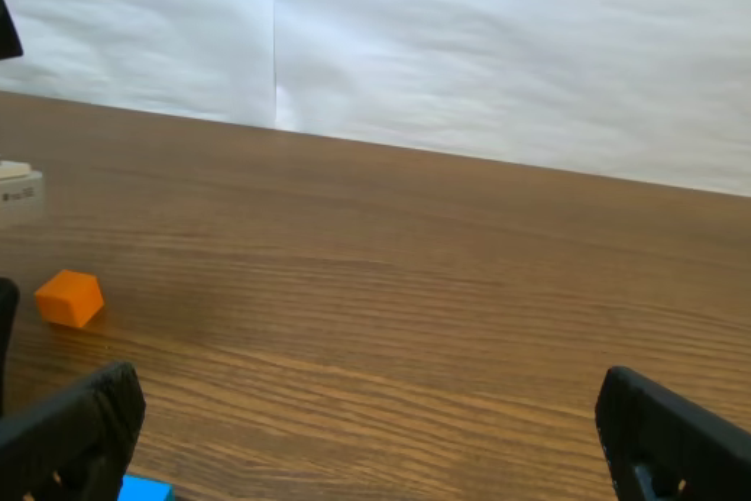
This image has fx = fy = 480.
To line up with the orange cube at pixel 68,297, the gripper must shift left.
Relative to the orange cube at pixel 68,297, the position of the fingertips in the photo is lower.
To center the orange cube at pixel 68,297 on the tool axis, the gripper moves 8.0 in left and 4.2 in down.
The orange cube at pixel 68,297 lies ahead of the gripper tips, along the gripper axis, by 7.3 in.
